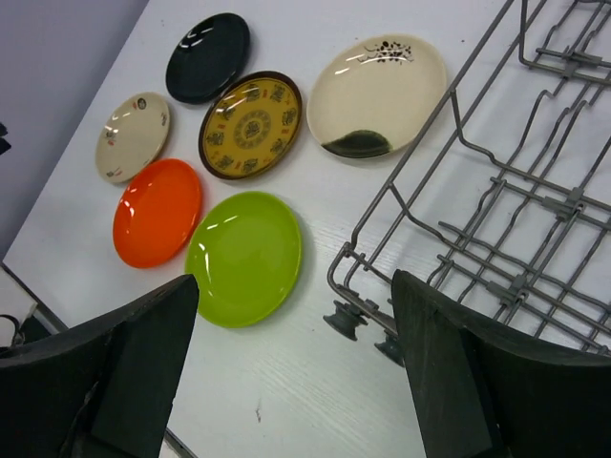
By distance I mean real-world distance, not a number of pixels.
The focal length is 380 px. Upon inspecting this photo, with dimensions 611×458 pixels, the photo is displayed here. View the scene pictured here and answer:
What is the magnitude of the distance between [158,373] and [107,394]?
0.093ft

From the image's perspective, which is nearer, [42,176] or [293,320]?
[293,320]

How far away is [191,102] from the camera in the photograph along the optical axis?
528 mm

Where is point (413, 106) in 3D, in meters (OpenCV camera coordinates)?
(0.108, -0.127, 0.380)

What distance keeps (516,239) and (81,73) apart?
0.740m

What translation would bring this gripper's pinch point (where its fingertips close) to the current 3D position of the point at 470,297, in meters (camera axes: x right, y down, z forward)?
(0.139, 0.035, 0.160)

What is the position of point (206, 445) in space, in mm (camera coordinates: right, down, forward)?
(-101, 214, 374)

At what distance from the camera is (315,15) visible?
1.593 ft

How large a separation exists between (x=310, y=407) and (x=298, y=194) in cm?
21.5

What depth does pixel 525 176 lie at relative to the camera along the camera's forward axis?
0.316 metres

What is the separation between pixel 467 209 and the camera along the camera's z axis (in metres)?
0.332

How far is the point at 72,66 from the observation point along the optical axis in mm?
654

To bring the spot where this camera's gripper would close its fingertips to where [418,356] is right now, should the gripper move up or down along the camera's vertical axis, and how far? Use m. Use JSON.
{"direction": "down", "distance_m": 0.019}

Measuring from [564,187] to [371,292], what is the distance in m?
0.181

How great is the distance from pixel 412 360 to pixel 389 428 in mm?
225

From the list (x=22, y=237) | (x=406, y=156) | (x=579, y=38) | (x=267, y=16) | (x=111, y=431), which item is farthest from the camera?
(x=22, y=237)

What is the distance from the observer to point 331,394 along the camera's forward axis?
1.100 feet

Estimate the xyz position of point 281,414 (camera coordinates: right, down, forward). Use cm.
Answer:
(-2.4, 17.1, 35.0)

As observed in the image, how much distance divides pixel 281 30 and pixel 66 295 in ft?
1.582

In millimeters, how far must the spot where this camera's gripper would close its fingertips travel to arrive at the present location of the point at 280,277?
241

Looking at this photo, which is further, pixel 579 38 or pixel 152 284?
pixel 152 284

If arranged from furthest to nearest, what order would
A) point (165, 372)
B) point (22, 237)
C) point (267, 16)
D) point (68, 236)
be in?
point (22, 237) > point (68, 236) > point (267, 16) > point (165, 372)

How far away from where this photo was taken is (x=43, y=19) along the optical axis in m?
0.602

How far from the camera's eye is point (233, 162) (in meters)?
0.466

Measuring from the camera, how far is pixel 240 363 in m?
0.385

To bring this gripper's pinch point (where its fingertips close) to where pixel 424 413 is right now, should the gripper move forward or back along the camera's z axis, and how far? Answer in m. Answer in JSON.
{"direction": "back", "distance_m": 0.040}

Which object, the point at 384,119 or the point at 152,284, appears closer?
the point at 384,119
